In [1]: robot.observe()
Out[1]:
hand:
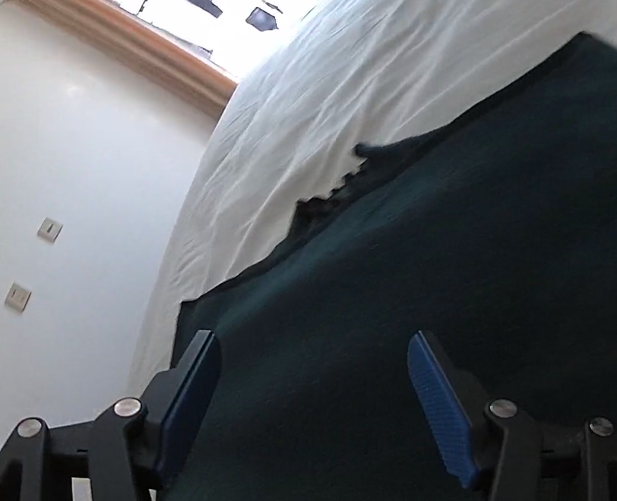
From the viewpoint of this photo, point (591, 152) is 12.9 cm away.
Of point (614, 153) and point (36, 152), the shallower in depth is point (614, 153).
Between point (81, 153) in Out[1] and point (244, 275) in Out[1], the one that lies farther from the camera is point (81, 153) in Out[1].
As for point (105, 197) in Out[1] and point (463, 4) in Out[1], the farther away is point (105, 197) in Out[1].
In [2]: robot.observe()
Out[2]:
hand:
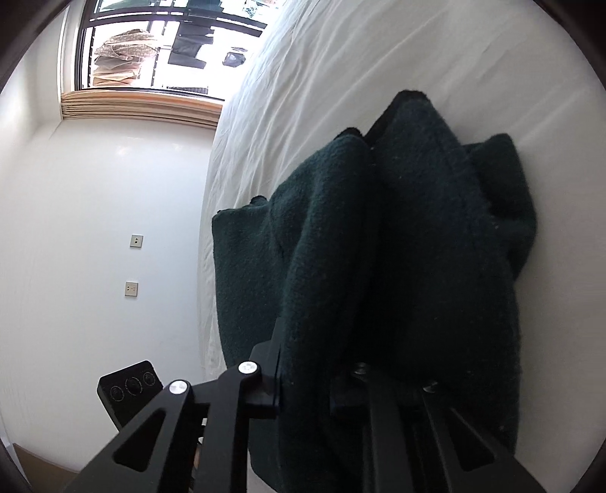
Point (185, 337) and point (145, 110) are 188.7 cm apart.
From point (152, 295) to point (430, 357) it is 147.7 cm.
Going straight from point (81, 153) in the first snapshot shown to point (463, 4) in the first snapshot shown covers 166.4 cm.
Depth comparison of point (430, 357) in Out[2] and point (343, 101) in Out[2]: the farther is point (343, 101) in Out[2].
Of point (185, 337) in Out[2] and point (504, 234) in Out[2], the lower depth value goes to point (504, 234) in Out[2].
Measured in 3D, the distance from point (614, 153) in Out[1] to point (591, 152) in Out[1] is 1.3 cm.
